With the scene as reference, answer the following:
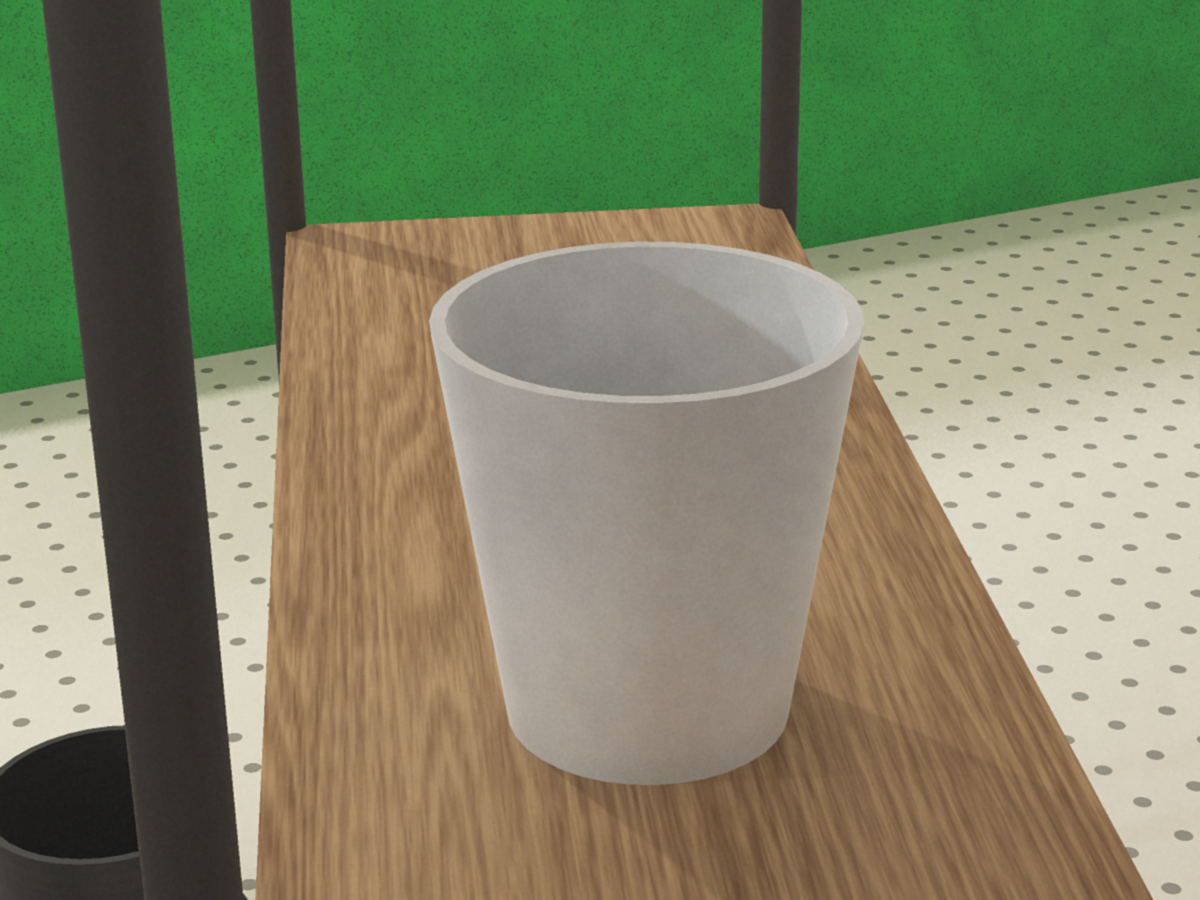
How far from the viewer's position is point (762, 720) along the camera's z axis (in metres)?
0.458

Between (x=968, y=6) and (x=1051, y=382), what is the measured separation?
1.034ft

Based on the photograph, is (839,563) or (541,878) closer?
(541,878)

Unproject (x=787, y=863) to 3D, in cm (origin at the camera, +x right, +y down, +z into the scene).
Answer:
(3.5, 7.6, 43.0)

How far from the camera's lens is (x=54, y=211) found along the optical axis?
1.320 m

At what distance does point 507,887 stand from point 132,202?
20.1 cm

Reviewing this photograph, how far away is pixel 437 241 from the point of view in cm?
73.7

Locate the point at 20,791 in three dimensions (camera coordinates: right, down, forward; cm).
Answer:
(-20.9, 12.3, 84.1)

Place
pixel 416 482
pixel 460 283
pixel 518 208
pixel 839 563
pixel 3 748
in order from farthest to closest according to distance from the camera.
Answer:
pixel 518 208 → pixel 3 748 → pixel 416 482 → pixel 839 563 → pixel 460 283

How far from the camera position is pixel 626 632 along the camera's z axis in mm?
434

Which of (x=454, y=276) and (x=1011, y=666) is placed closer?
(x=1011, y=666)

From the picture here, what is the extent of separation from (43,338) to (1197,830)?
72.7 centimetres

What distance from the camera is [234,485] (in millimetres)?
1233

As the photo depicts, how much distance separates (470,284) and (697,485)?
0.072m

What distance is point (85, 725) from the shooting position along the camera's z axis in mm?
1017

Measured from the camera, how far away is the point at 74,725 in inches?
40.04

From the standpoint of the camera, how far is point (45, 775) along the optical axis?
0.849 metres

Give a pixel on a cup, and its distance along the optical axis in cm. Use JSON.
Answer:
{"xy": [647, 498], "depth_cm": 41.8}
